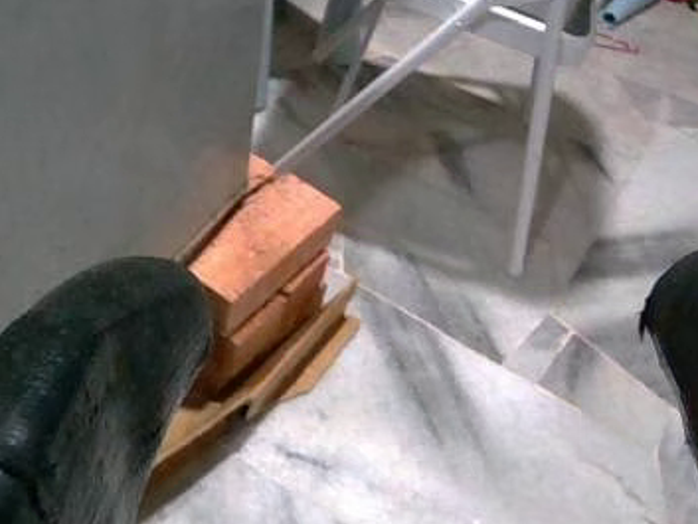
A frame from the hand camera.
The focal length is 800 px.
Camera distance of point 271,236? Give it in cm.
88.0 centimeters

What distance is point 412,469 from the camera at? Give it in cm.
93.9 centimeters

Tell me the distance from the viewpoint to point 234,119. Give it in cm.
79.1 centimeters

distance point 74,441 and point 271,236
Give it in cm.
81.7 centimeters

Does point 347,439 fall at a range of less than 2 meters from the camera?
yep

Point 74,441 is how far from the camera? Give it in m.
0.067 meters

